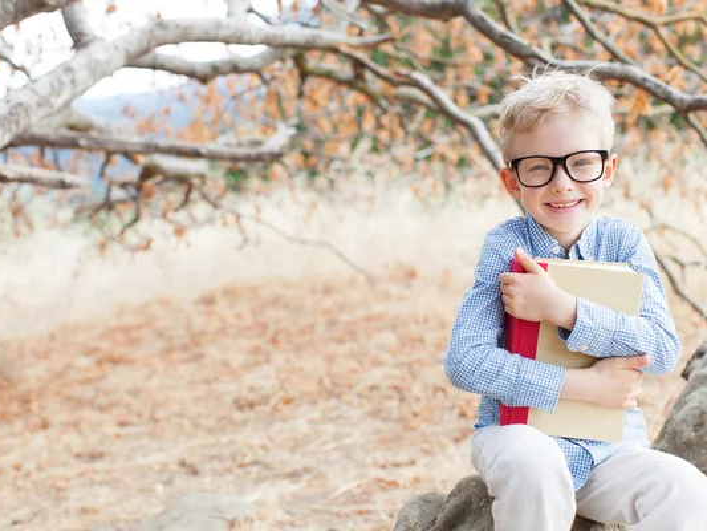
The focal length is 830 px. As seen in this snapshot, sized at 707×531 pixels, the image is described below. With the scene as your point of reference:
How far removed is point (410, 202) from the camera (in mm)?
10563

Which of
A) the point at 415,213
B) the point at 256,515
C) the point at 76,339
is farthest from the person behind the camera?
the point at 415,213

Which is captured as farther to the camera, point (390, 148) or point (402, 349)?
point (390, 148)

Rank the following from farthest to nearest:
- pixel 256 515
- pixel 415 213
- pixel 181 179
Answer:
1. pixel 415 213
2. pixel 181 179
3. pixel 256 515

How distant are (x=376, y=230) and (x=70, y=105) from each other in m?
5.31

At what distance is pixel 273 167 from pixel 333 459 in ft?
12.2

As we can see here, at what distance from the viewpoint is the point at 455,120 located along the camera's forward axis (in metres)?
3.65

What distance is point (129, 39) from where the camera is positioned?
9.60ft

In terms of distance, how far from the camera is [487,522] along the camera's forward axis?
6.94ft

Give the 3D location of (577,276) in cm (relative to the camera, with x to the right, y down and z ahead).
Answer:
(49, 2, 182)

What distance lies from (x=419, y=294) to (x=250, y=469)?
3.74 m

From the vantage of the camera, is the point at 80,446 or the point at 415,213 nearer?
the point at 80,446

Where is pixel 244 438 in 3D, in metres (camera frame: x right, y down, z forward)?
(-0.63, 1.00, 4.83)

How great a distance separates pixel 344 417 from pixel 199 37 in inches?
107

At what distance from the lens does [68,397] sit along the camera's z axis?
232 inches

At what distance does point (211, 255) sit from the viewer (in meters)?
9.38

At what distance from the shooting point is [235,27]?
10.6 ft

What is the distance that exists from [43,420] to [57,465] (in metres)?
0.89

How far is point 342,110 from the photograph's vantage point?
8126 mm

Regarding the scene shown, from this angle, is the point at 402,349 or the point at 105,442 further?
the point at 402,349

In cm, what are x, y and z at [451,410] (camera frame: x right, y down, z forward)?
(59, 88, 502)

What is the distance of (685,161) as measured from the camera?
327 inches

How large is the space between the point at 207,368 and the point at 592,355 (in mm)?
4833
